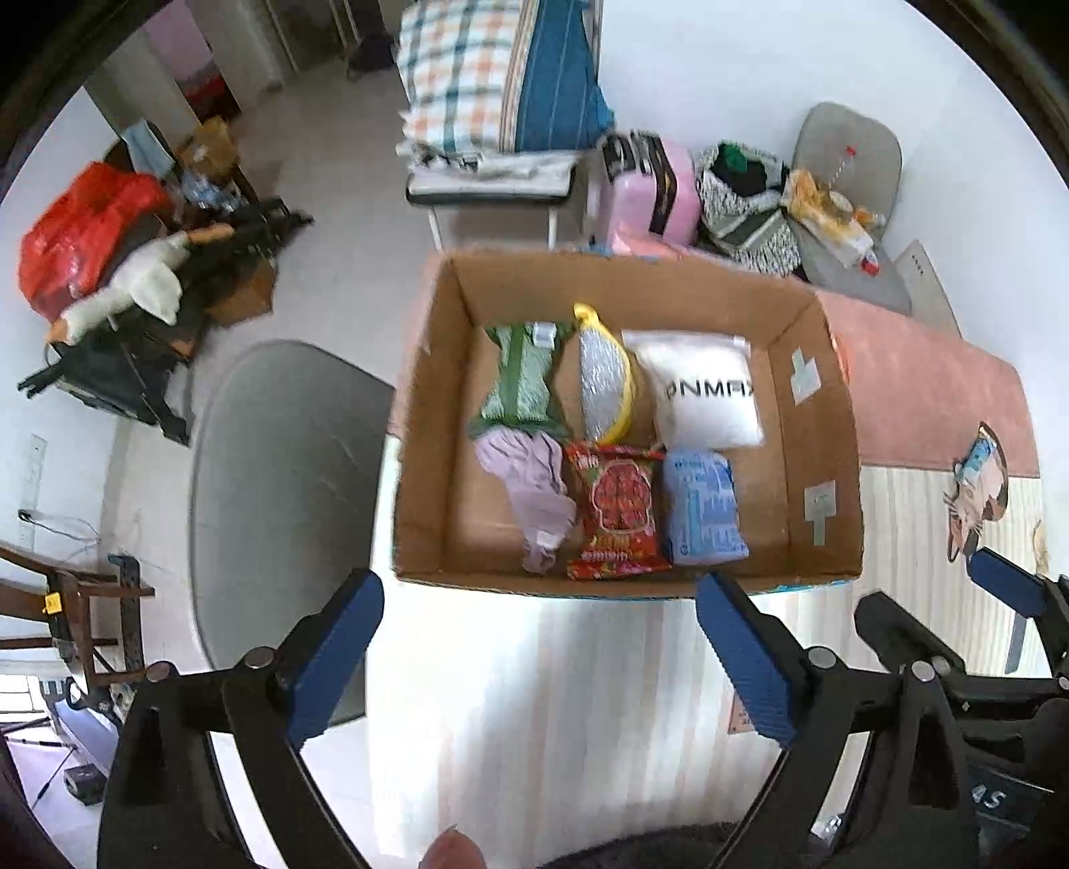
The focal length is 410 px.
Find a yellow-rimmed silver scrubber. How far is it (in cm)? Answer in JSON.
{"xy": [602, 385], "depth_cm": 35.3}
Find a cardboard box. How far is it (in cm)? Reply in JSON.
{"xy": [825, 428], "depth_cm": 29.4}
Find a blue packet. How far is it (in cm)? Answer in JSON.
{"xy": [702, 512], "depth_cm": 31.0}
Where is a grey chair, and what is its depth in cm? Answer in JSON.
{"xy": [281, 482], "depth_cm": 31.1}
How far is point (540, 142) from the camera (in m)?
0.787
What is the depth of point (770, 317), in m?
0.341
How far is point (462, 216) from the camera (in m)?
1.372
